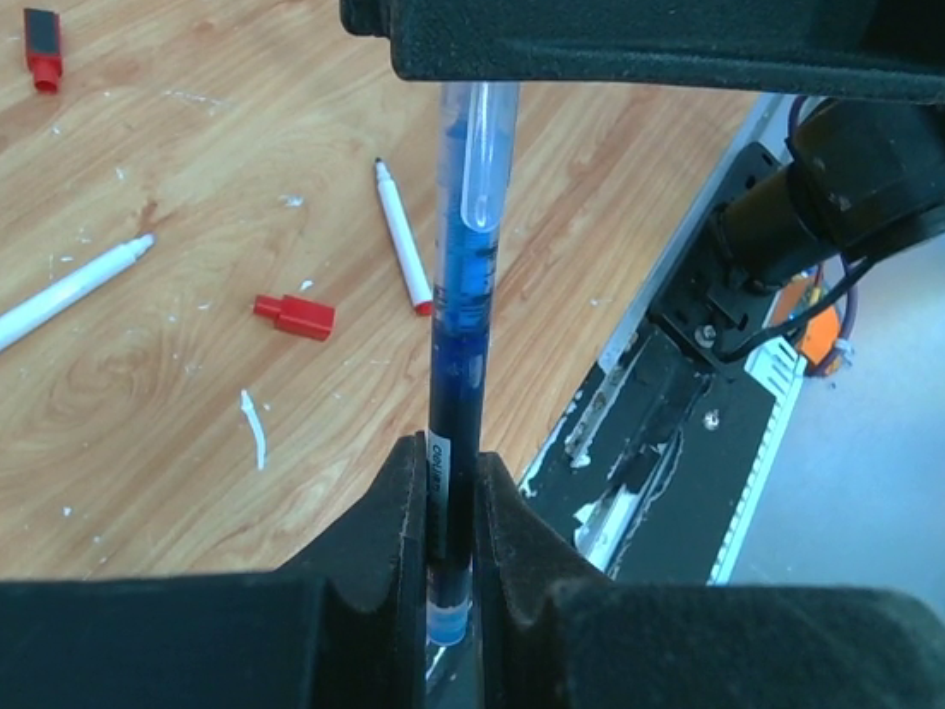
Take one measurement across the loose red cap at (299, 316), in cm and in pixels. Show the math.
Real size ≈ 3.4 cm
Edge pixels: (253, 305), (333, 325)
Apparent size = √((333 − 253)² + (325 − 305)²) = 82 px
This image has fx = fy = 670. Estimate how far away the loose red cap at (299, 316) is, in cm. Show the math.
Distance from the camera = focal length × real size ÷ apparent size = 670 × 3.4 ÷ 82 = 27.8 cm
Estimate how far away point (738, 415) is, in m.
0.401
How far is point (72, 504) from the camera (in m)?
0.240
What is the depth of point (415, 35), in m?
0.071
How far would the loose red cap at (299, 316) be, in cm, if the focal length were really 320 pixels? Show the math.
Distance from the camera = focal length × real size ÷ apparent size = 320 × 3.4 ÷ 82 = 13.3 cm
